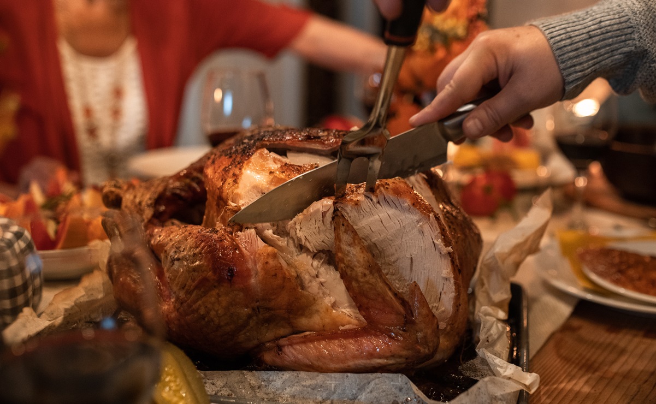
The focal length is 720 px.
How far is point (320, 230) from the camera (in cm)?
67.2
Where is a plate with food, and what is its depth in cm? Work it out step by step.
Position in the image: (510, 163)
Edges: (451, 159), (573, 172)
Size in the image = √((573 − 451)² + (172 − 159)²) = 123 px
True size ≈ 22.0 cm
Depth = focal length × true size / size in the image = 720 × 22.0 / 123 = 128.8 cm
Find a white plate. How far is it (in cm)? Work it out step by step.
Position in the image: (164, 160)
Edges: (128, 170), (208, 150)
Size in the image = √((208 − 128)² + (170 − 150)²) = 82 px
True size ≈ 14.0 cm
Depth = focal length × true size / size in the image = 720 × 14.0 / 82 = 122.9 cm
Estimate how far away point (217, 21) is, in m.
1.660
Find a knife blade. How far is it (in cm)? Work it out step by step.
Position in the image: (392, 166)
Edges: (231, 221), (486, 97)
Size in the image = √((486 − 231)² + (221 − 97)²) = 284 px
True size ≈ 26.8 cm
Depth = focal length × true size / size in the image = 720 × 26.8 / 284 = 67.9 cm
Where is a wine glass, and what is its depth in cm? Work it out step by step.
Position in the image: (585, 138)
Edges: (573, 229), (593, 83)
Size in the image = √((593 − 573)² + (229 − 83)²) = 147 px
True size ≈ 22.1 cm
Depth = focal length × true size / size in the image = 720 × 22.1 / 147 = 108.2 cm
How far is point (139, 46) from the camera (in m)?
1.522
